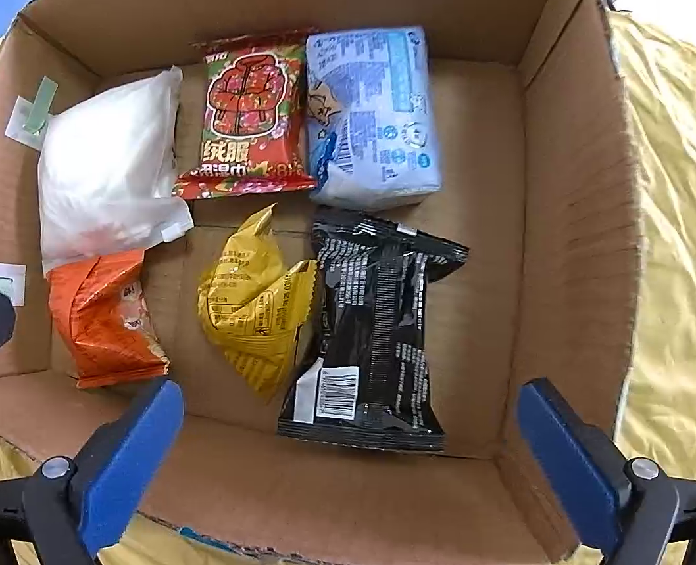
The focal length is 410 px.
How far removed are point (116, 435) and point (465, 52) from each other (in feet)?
0.81

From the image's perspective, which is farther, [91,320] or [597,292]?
[91,320]

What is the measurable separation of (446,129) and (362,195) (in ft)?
0.23

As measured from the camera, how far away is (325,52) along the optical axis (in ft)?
0.60

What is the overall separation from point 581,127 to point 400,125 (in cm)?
8.2

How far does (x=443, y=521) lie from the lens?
13.7 cm

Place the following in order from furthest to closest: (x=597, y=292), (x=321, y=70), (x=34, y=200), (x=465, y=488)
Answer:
(x=34, y=200), (x=321, y=70), (x=465, y=488), (x=597, y=292)

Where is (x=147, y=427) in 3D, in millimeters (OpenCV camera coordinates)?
(-50, 37, 89)

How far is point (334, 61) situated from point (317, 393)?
0.540 ft

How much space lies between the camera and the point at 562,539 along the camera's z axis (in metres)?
0.10

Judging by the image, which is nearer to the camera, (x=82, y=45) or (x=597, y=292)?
(x=597, y=292)

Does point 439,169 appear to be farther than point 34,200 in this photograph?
No

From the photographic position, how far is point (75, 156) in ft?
0.60

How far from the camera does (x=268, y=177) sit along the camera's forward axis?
0.20m

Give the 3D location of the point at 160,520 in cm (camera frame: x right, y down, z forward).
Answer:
(-6.6, 8.5, 11.5)

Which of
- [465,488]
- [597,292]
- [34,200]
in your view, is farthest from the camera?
[34,200]

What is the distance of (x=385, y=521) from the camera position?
13.6cm

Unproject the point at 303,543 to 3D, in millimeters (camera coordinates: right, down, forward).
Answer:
(-15, 89, 116)

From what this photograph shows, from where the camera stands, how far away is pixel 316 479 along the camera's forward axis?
17.1 cm

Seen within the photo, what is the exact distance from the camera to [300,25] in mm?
199

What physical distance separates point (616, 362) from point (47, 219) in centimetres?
28.5

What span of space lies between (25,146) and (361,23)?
0.766ft

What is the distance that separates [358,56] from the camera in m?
0.18
